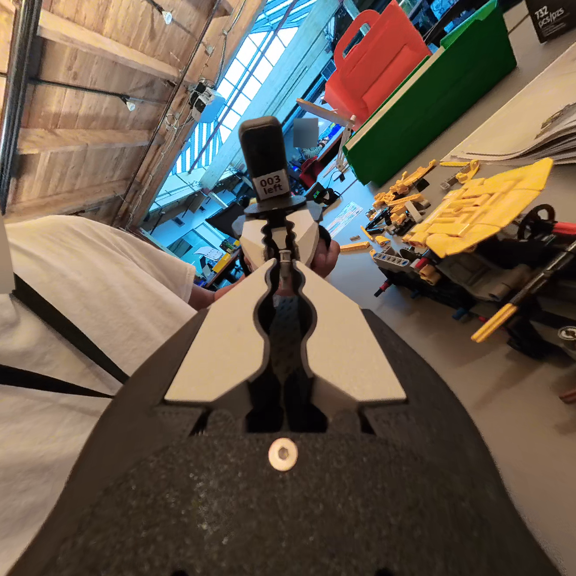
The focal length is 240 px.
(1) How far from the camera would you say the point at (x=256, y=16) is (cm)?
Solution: 397.2 centimetres
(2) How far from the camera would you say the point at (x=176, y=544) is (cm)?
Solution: 3.9 centimetres
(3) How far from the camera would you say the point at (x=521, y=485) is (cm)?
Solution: 10.3 centimetres
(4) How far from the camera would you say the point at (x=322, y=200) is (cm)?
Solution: 82.1 centimetres
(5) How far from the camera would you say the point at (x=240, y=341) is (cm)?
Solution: 8.1 centimetres
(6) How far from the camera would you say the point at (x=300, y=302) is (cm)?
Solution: 10.6 centimetres
